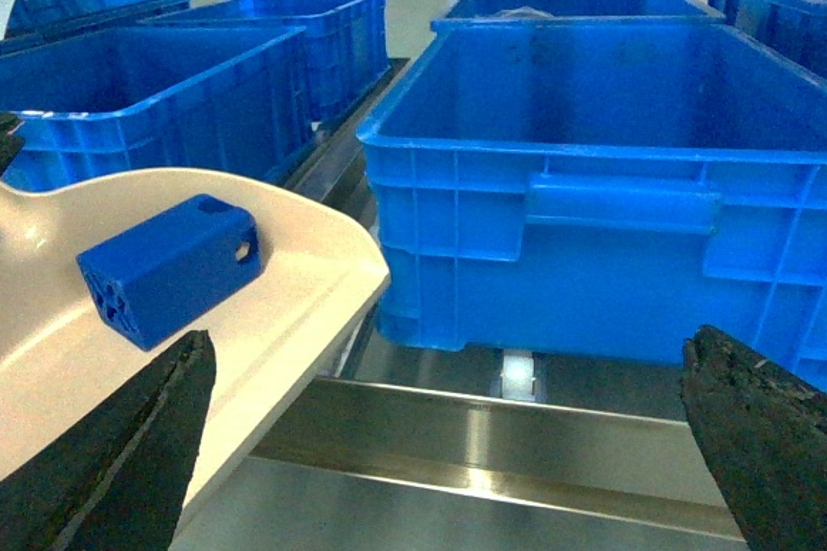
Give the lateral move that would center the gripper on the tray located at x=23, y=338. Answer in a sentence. It's 20.0 cm to the left.
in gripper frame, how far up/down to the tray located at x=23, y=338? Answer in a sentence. Move the gripper 12.9 cm down.
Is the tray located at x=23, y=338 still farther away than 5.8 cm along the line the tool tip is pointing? Yes
